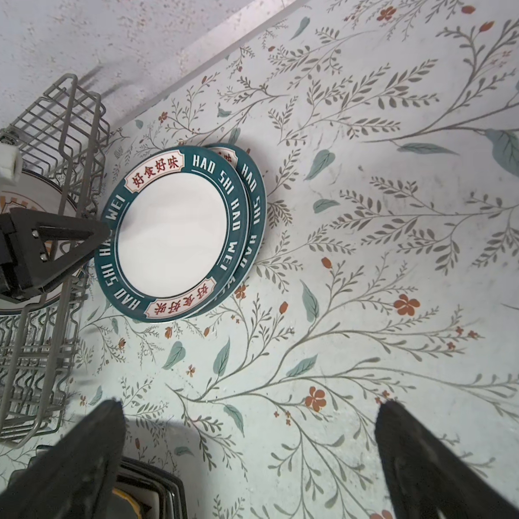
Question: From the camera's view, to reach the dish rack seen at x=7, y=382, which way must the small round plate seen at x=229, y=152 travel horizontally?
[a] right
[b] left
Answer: [b]

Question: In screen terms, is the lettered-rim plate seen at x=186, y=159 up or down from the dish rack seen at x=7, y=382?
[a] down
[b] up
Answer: [b]

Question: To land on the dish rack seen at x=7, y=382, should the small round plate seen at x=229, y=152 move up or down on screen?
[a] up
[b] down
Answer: [b]

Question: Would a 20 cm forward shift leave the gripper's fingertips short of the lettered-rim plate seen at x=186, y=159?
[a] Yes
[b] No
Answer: [a]

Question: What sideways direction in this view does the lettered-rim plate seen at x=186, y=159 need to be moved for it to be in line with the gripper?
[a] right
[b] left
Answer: [a]

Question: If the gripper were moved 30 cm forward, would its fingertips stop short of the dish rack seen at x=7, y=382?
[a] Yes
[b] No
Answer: [b]

